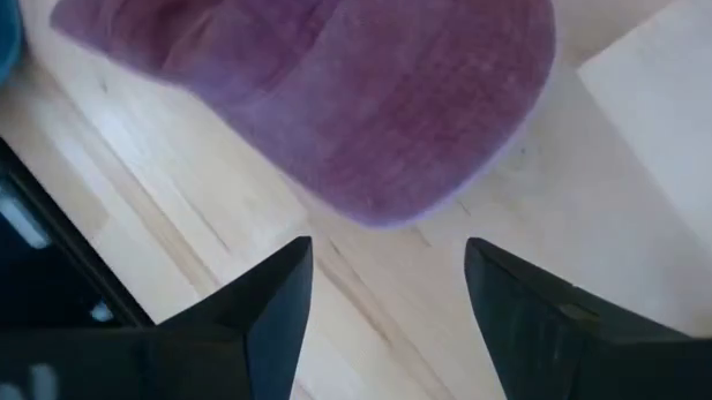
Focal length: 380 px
sensor-to-point column 569, row 78 distance - 0.149 m
farther target (point column 440, row 348, point column 474, row 77) - point column 440, row 348
point column 569, row 78 → point column 440, row 348 length - 0.154 m
point column 292, row 160 to point column 537, row 336 dist - 0.125 m
point column 337, row 129 camera depth - 0.145 m
farther from lens, point column 537, row 336 or point column 653, row 7 - point column 653, row 7
sensor-to-point column 292, row 160 distance - 0.170 m
